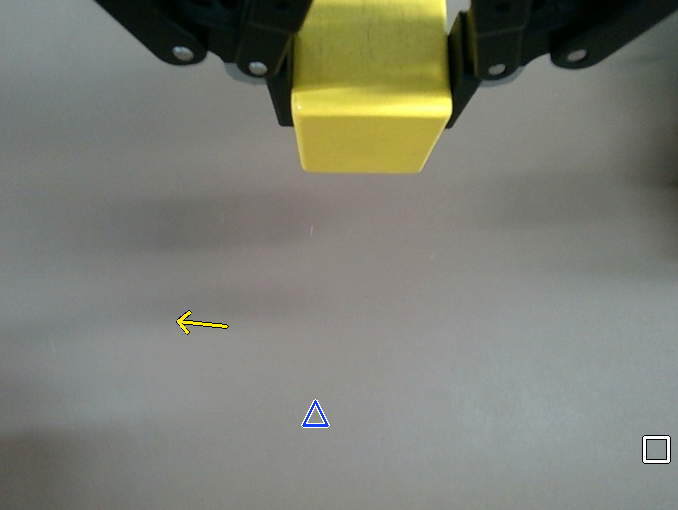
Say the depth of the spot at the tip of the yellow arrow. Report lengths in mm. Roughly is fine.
Roughly 411 millimetres
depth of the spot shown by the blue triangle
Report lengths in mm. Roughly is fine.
Roughly 388 millimetres
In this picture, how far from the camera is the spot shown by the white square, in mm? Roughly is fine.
Roughly 380 millimetres
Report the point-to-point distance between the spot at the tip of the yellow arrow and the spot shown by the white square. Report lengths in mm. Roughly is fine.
Roughly 472 millimetres
